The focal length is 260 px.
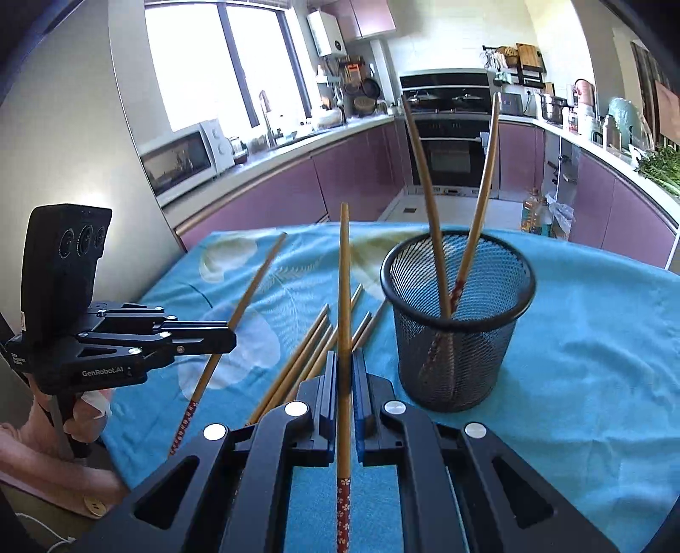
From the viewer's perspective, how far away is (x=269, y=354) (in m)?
0.245

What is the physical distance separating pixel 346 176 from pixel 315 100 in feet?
3.970

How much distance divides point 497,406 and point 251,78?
7.219ft

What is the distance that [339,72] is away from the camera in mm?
1898

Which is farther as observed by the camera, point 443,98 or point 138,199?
point 443,98

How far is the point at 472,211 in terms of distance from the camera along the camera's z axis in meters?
1.863

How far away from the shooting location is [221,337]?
15.9cm

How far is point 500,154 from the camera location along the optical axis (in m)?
1.669

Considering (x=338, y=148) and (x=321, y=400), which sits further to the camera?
(x=338, y=148)

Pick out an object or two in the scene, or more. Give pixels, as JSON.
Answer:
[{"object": "mesh cup", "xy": [480, 353]}]

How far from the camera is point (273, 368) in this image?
9.07 inches

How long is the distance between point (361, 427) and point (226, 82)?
6.495 ft

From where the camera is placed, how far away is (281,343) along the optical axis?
25.2 cm

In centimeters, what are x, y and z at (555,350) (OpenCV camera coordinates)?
(18.3, 4.8, 16.3)

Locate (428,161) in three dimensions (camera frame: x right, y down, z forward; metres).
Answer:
(0.791, -1.207, 2.057)

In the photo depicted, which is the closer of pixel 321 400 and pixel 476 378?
pixel 321 400

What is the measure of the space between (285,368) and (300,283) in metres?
0.124

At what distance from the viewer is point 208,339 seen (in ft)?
0.502
